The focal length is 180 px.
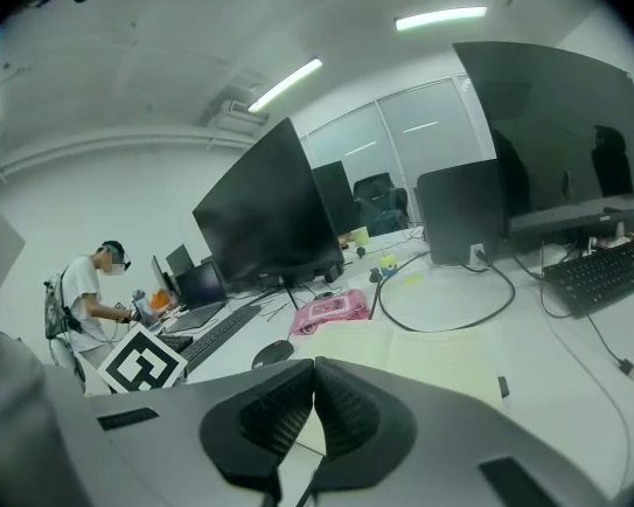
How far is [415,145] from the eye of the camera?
234.9 cm

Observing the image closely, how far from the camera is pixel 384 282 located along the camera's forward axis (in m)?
0.434

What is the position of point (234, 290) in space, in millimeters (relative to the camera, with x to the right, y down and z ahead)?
(-492, 213, 971)

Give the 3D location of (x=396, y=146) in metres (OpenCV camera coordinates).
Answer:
(1.239, -1.687, 2.477)

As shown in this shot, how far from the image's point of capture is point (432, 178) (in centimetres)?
38.6

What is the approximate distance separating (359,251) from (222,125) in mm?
3604

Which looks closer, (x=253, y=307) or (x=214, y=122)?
(x=253, y=307)

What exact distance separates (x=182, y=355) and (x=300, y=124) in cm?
375.7

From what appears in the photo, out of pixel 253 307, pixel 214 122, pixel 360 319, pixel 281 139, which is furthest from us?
pixel 214 122

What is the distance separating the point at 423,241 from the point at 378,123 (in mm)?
2723

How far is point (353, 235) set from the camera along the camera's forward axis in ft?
3.497

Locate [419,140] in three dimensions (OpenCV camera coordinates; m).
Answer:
(1.556, -1.737, 2.296)

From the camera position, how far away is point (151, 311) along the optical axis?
2.640 feet

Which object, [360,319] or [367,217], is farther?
[367,217]

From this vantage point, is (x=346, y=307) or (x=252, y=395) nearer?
(x=252, y=395)

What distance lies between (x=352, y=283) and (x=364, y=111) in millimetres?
3202

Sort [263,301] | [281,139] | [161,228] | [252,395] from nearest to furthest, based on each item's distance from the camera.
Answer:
1. [252,395]
2. [281,139]
3. [263,301]
4. [161,228]

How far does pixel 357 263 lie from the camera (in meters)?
0.738

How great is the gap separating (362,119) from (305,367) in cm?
342.7

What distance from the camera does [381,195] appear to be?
4.734 ft

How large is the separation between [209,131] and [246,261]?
3.268m

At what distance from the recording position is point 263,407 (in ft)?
0.182

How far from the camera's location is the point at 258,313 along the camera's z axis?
0.579m
